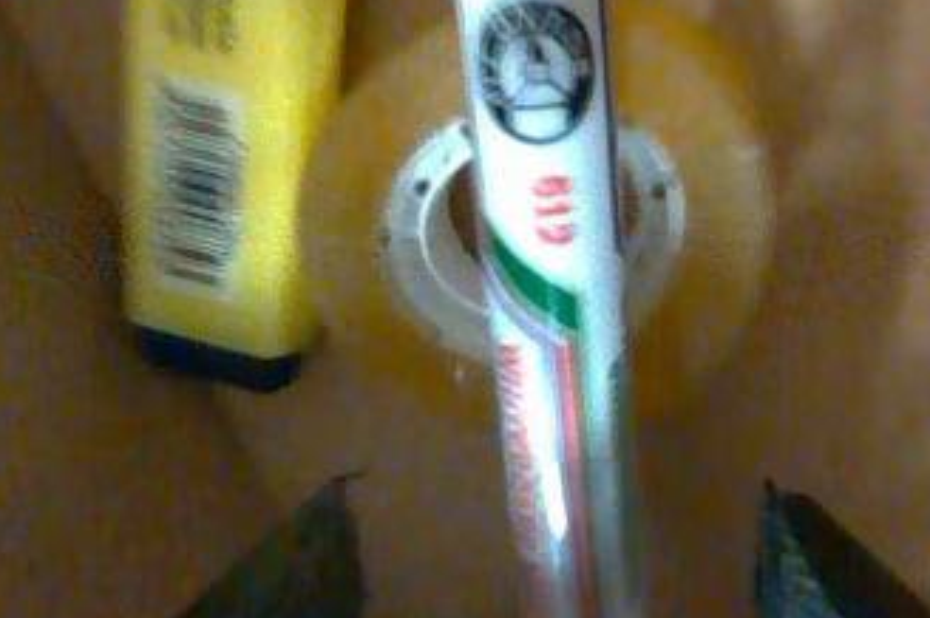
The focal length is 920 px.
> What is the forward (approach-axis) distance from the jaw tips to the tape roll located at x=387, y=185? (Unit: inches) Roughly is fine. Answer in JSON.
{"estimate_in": 1}
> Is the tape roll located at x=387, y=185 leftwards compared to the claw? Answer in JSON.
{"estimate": true}
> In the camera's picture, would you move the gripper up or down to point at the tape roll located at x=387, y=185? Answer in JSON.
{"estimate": "up"}
